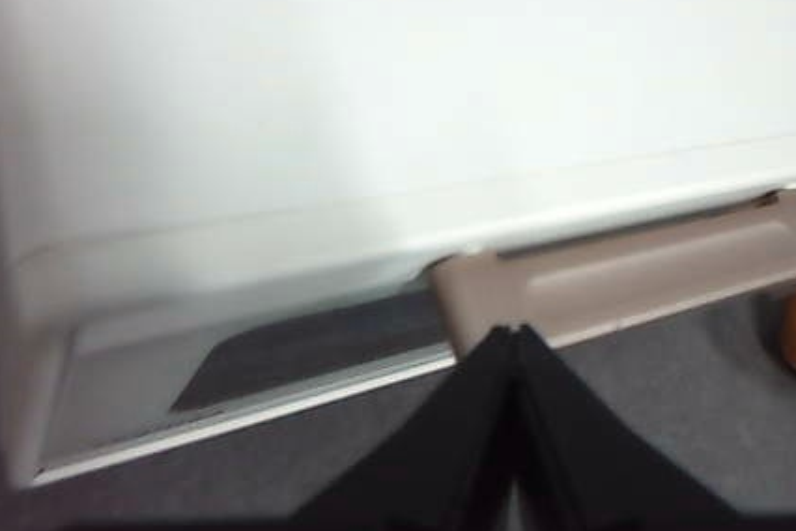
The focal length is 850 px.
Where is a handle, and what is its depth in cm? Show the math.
Position in the image: (638, 272)
Edges: (627, 230), (645, 322)
Size in pixels = sqrt((645 - 627)**2 + (322 - 230)**2) = 94 px
True size ~ 2.5 cm
Depth = focal length * true size / size in pixels = 850 * 2.5 / 94 = 22.6 cm
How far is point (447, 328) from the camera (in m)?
0.197
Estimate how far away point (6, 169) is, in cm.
15.1
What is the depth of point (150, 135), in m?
0.161
